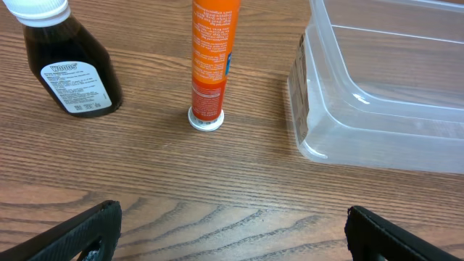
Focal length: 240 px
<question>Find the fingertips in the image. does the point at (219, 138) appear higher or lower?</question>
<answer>higher</answer>
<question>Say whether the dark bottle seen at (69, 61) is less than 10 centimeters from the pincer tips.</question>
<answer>no</answer>
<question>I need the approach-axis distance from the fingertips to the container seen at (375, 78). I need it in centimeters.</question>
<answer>approximately 22.9 centimeters</answer>
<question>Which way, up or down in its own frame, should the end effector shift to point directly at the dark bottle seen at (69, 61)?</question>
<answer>up</answer>
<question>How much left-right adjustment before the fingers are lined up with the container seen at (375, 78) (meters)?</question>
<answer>right: 0.183 meters</answer>
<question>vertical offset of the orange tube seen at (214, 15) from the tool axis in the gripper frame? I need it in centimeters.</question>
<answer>up: 7.3 centimeters</answer>
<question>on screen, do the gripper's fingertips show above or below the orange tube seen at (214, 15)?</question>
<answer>below</answer>
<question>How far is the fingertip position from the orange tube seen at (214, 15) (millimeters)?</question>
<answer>approximately 100 millimeters</answer>
